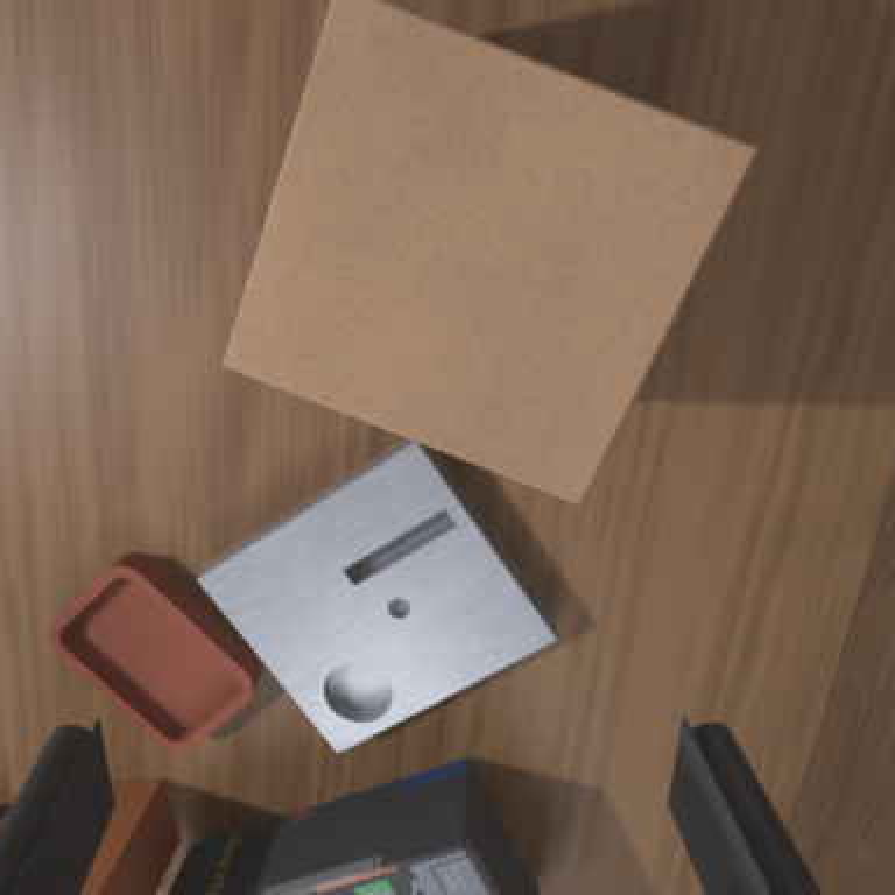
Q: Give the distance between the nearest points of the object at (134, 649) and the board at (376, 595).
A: 1.0 centimetres
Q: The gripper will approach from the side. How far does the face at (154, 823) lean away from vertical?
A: 0°
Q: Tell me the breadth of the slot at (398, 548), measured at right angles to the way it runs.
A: 0.8 centimetres
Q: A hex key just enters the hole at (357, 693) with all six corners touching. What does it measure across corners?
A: 2.8 centimetres
